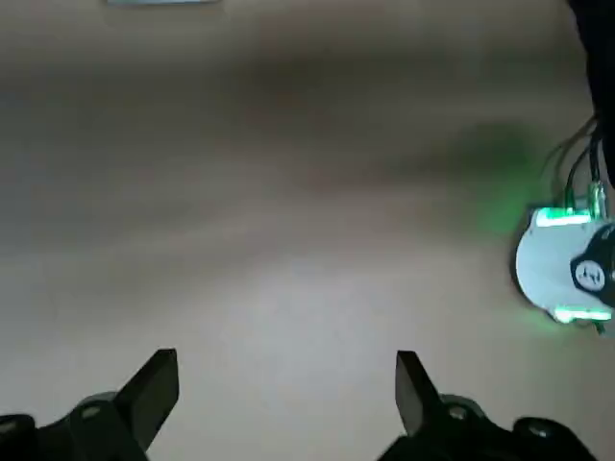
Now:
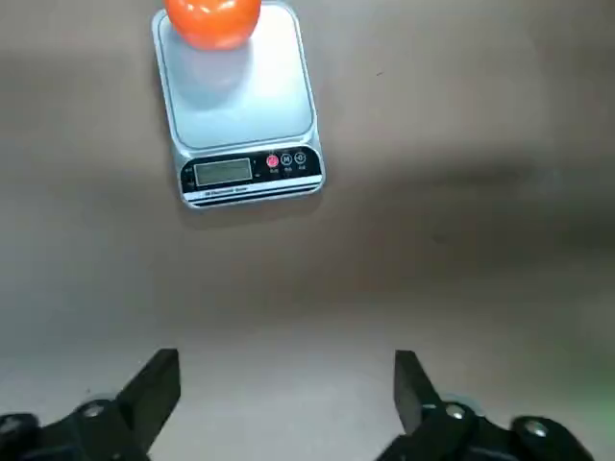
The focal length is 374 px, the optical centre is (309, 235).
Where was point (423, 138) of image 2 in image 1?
out of view
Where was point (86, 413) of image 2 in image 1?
on the gripper
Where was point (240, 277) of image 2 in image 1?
[156, 66]
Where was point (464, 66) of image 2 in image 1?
out of view
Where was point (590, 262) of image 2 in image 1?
[445, 78]
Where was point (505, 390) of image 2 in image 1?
[382, 169]
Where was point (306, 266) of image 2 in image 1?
[212, 62]
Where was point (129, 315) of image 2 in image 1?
[60, 89]
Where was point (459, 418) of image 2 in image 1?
on the gripper
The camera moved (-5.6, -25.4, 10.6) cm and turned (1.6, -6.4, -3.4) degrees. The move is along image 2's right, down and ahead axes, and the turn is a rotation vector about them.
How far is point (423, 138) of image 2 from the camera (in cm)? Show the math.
Same point in image 1: out of view, so can't triangulate
Depth by eye ≈ 43.6 cm
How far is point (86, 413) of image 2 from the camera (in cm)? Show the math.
Same point in image 1: it moves with the camera, so can't triangulate
Depth by eye ≈ 9.5 cm
